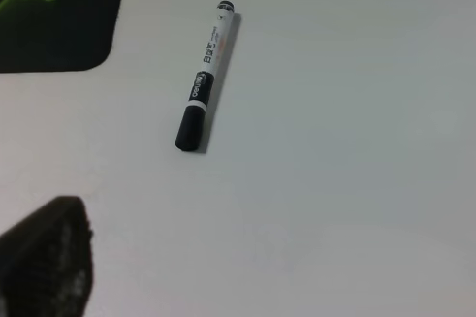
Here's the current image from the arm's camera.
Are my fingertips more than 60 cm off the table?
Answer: nope
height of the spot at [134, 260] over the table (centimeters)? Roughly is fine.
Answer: ~0 cm
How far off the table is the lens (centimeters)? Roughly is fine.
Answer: ~36 cm
